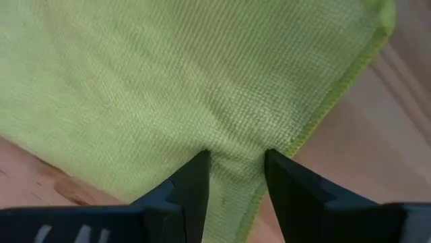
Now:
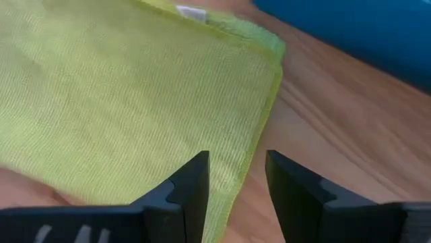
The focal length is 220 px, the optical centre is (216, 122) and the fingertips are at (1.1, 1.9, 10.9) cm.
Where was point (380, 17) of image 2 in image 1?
out of view
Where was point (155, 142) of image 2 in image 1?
[171, 108]
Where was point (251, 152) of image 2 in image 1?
[304, 137]
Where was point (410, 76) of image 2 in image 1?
out of view
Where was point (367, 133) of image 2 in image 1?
out of view
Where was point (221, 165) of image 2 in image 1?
[257, 148]
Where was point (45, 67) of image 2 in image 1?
out of view
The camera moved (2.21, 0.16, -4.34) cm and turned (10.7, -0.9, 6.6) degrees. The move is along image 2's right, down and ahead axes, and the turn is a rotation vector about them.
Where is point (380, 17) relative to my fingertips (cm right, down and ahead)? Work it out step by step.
Same point in image 1: out of view, so can't triangulate
Depth ≈ 13.8 cm
Right of the camera ≈ 10.4 cm
Down from the camera ≈ -6.7 cm
Offset = (right, down, depth) − fingertips = (10.4, -6.7, 13.8) − (1.1, 1.9, 10.9) = (9.3, -8.6, 2.9) cm
Between the fingers? no
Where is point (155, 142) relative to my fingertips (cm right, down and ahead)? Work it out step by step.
Same point in image 1: (171, 108)
Lens distortion: small
Without the rotation = (171, 108) rotated by (-10.7, 0.9, -6.6) degrees = (175, 154)
Disparity in x = 175 − 155 = 20 px
Pixels from centre = 175 − 216 = -41 px
Depth = (focal length × move right − pixels from centre × move ahead) / disparity = (220 × 2.21 − (-41) × (-4.34)) / 20 = (486.2 − 177.94) / 20 = 308.26 / 20 = 15.4 cm
Right of the camera = (x − centre x) × depth / focal length = (155 − 216) × 15.4 / 220 = -4.3 cm
Down from the camera = (y − centre y) × depth / focal length = (142 − 122) × 15.4 / 220 = 1.4 cm
Offset = (right, down, depth) − fingertips = (-4.3, 1.4, 15.4) − (1.1, 1.9, 10.9) = (-5.4, -0.5, 4.5) cm
Between the fingers? no
